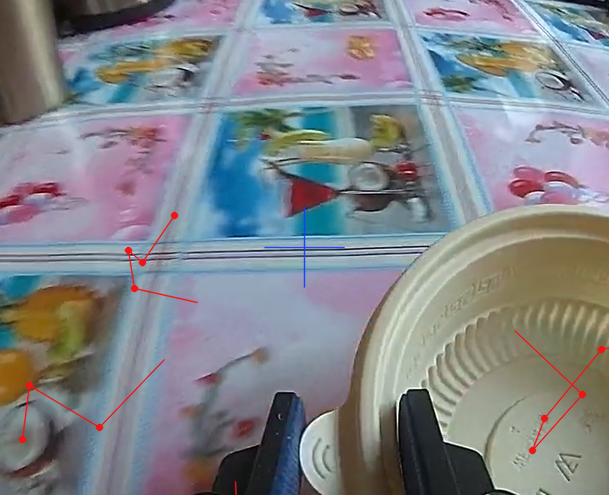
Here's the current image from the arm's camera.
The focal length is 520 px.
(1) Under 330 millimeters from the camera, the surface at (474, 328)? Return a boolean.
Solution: True
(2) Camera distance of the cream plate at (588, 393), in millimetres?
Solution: About 151 millimeters.
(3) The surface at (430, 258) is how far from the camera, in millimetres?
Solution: About 142 millimeters.
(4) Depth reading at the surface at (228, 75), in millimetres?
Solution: About 373 millimeters.
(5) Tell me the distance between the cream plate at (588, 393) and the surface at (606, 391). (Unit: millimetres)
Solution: About 7 millimeters.
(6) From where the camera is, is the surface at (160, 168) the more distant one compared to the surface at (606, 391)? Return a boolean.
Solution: True
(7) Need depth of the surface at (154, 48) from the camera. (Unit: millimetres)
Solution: About 422 millimeters.
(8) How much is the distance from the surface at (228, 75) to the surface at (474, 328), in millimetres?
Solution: About 287 millimeters.
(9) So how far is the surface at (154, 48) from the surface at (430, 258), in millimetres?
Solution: About 371 millimeters.
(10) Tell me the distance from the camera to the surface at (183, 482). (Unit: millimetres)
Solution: About 161 millimeters.
